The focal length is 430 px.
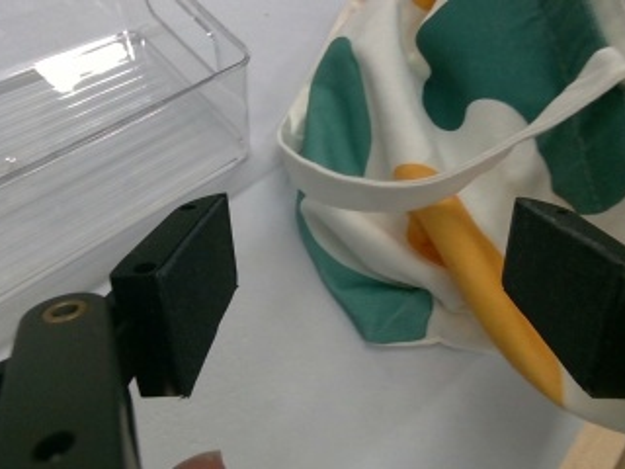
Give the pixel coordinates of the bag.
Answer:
(475,147)

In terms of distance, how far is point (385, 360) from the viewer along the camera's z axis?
232 millimetres

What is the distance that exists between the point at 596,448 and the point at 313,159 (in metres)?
0.235

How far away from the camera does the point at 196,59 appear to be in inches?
12.92

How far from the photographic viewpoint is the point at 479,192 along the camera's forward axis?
210mm

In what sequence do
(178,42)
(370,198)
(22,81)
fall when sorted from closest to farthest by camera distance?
(370,198)
(22,81)
(178,42)

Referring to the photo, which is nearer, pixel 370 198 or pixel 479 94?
pixel 370 198

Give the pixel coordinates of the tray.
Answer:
[53, 147]

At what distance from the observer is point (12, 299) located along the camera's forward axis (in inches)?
9.05

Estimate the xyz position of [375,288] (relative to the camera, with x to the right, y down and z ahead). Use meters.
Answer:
(0.036, 0.030, 0.239)

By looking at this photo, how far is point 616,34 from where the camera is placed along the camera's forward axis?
0.531 feet

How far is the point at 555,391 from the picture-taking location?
0.492 feet

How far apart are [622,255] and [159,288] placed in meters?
0.082

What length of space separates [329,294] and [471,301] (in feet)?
0.308

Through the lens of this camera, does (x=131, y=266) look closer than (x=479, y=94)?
Yes

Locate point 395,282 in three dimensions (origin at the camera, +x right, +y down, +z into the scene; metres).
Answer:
(0.046, 0.026, 0.231)

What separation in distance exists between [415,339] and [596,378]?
158 millimetres

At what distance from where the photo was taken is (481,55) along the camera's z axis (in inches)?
9.18

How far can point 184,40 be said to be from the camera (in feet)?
1.087
